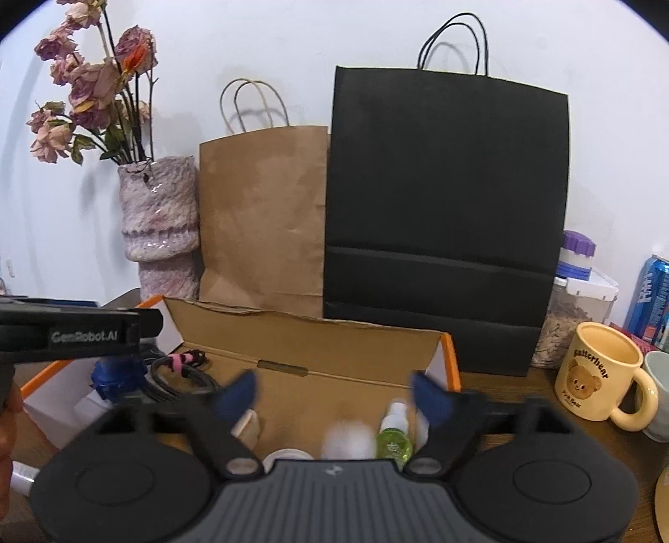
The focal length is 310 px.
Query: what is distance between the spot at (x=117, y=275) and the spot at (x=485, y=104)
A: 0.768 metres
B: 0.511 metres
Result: A
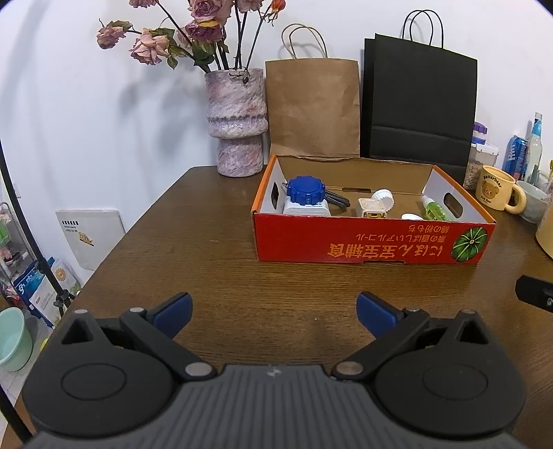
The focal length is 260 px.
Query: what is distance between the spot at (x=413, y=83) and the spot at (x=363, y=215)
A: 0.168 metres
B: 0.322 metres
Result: B
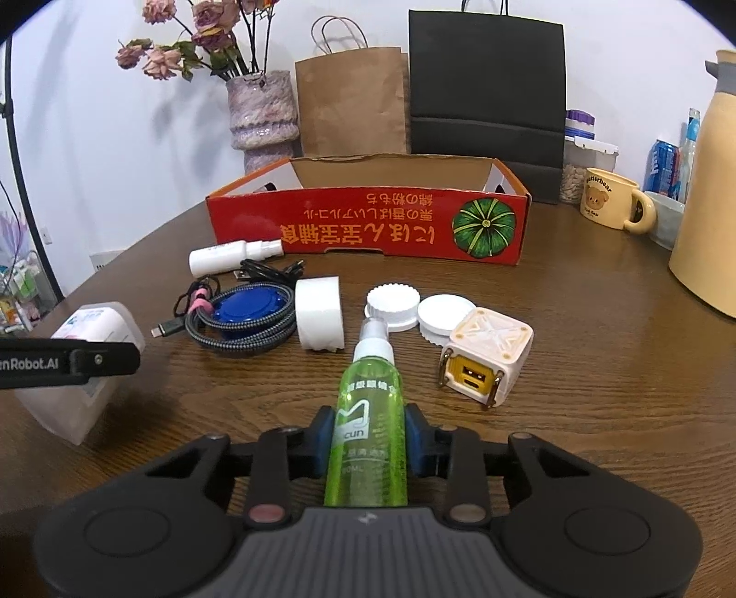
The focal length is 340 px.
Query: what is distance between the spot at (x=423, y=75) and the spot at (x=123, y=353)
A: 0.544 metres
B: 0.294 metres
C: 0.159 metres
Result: A
